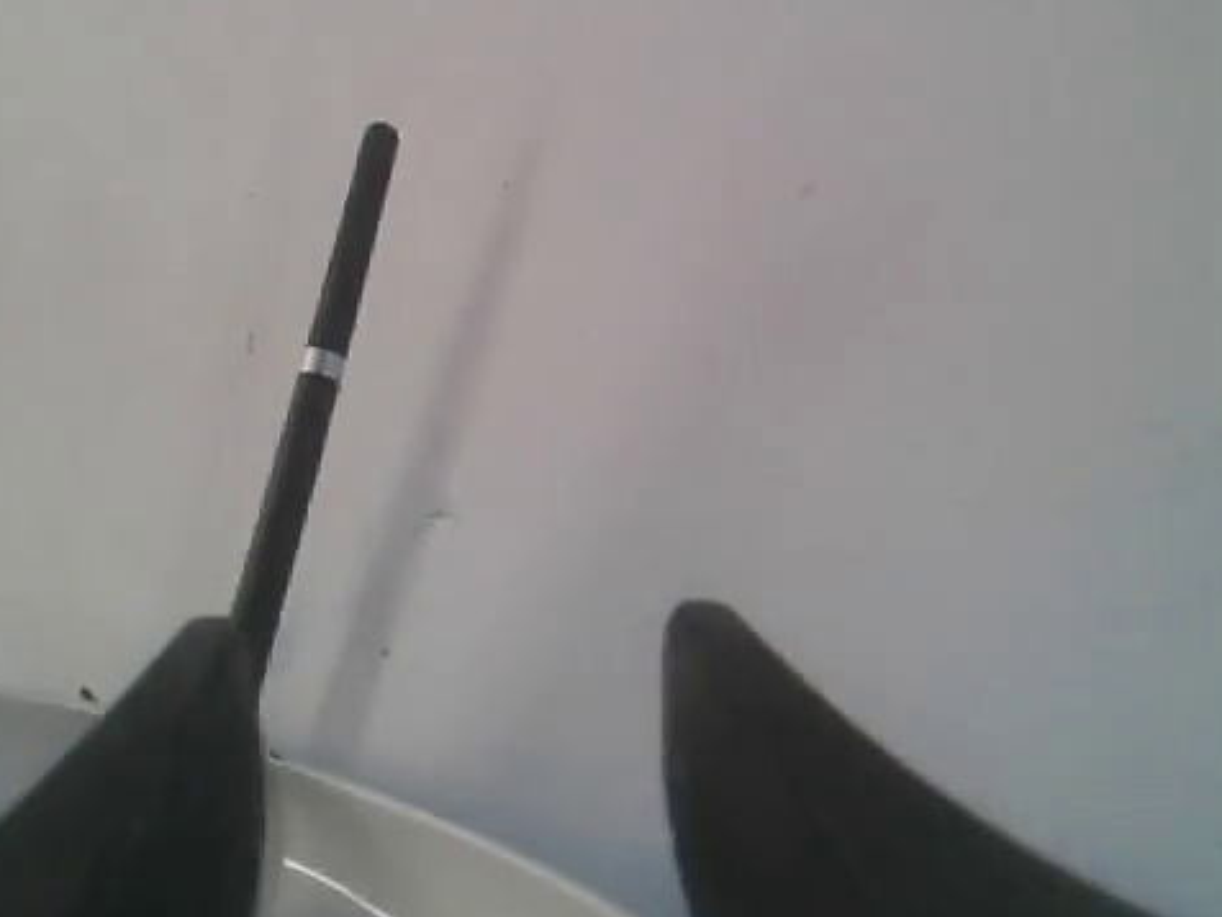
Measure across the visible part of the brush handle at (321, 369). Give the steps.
Actual size ≈ 13.2 cm
Endpoints: (248, 642), (387, 126)
Apparent size = √((387 − 248)² + (642 − 126)²) = 534 px
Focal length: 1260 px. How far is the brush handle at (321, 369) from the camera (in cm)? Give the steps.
Distance from the camera = focal length × actual size ÷ apparent size = 1260 × 13.2 ÷ 534 = 31.1 cm
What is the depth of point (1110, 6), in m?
0.275
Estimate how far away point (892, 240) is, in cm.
27.7
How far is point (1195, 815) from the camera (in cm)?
22.9
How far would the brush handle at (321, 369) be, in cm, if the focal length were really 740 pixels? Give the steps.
Distance from the camera = focal length × actual size ÷ apparent size = 740 × 13.2 ÷ 534 = 18.3 cm
